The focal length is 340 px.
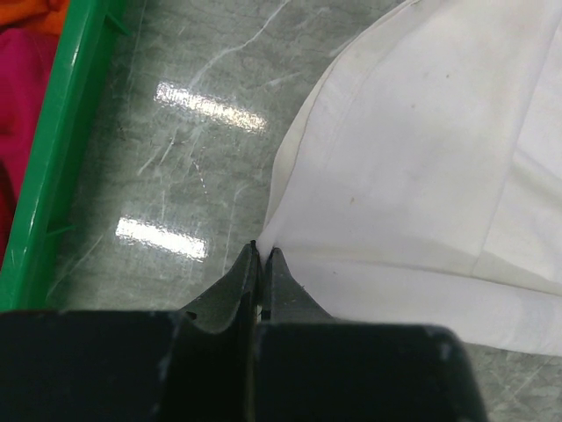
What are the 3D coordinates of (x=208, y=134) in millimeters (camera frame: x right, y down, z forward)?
(-47, -52, 228)

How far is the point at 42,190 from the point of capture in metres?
0.164

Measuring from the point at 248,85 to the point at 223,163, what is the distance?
54 mm

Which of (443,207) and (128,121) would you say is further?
(443,207)

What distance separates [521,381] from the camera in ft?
0.913

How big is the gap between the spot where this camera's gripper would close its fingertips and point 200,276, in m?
0.109

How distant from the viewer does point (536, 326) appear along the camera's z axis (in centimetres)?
27.3

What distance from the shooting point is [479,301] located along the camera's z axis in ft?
0.856

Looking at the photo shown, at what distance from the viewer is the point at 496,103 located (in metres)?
0.242

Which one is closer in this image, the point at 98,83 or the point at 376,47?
the point at 98,83

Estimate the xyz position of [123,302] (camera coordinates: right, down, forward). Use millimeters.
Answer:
(-110, 63, 240)

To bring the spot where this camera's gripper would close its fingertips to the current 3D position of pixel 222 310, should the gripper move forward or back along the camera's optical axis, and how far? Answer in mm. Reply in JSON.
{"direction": "back", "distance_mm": 69}

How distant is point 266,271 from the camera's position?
0.374ft

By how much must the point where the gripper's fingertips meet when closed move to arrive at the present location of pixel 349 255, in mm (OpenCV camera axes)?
(55, 12, 93)

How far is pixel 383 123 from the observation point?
23.4 cm

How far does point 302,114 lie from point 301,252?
3.66 inches

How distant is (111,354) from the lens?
3.2 centimetres

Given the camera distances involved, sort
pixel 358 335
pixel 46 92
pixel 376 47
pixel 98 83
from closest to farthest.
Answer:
pixel 358 335
pixel 46 92
pixel 98 83
pixel 376 47

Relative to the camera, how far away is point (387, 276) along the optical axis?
0.249 m

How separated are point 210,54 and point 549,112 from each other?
0.242 meters

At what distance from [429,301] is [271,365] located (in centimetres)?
25.6

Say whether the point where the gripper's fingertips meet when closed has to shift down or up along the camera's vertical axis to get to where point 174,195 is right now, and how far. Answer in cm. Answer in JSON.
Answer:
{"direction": "up", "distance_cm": 3.0}

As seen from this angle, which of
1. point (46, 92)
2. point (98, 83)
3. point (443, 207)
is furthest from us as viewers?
point (443, 207)

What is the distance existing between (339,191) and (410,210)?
2.16 inches

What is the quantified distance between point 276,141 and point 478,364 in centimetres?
23.7

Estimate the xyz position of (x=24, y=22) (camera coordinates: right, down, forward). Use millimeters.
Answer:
(-142, -106, 190)

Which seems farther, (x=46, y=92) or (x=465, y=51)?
(x=465, y=51)
